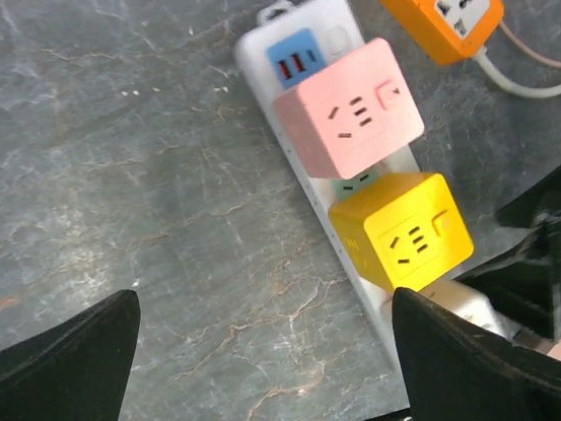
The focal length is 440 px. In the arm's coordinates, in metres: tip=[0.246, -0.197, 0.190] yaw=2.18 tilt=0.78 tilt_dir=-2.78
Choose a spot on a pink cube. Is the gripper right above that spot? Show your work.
Pink cube: at (347, 112)
Where the gripper would land: (207, 238)
Error right in the image ≈ 0.068 m
Error up in the image ≈ 0.078 m
Image right, in the arm's axes = (cos(yaw), sin(yaw)) = (cos(2.18), sin(2.18)) = (-0.572, 0.820)
Image up, in the arm's axes = (-sin(yaw), cos(yaw)) = (-0.820, -0.572)
Move = error right × image right + error up × image up = 0.068 × (-0.572, 0.820) + 0.078 × (-0.820, -0.572) = (-0.103, 0.011) m
Target = tip + move = (0.246, -0.197) + (-0.103, 0.011) = (0.143, -0.186) m
Length of the move = √((-0.103)² + 0.011²) = 0.104 m
Lined up (within 0.02 m)? 0.104 ≥ 0.02, so no
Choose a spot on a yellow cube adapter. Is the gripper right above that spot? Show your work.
Yellow cube adapter: at (398, 223)
Where the gripper would land: (207, 238)
Error right in the image ≈ 0.103 m
Error up in the image ≈ 0.016 m
Image right, in the arm's axes = (cos(yaw), sin(yaw)) = (cos(2.18), sin(2.18)) = (-0.572, 0.820)
Image up, in the arm's axes = (-sin(yaw), cos(yaw)) = (-0.820, -0.572)
Move = error right × image right + error up × image up = 0.103 × (-0.572, 0.820) + 0.016 × (-0.820, -0.572) = (-0.072, 0.075) m
Target = tip + move = (0.246, -0.197) + (-0.072, 0.075) = (0.174, -0.122) m
Length of the move = √((-0.072)² + 0.075²) = 0.104 m
Lined up (within 0.02 m)? 0.104 ≥ 0.02, so no
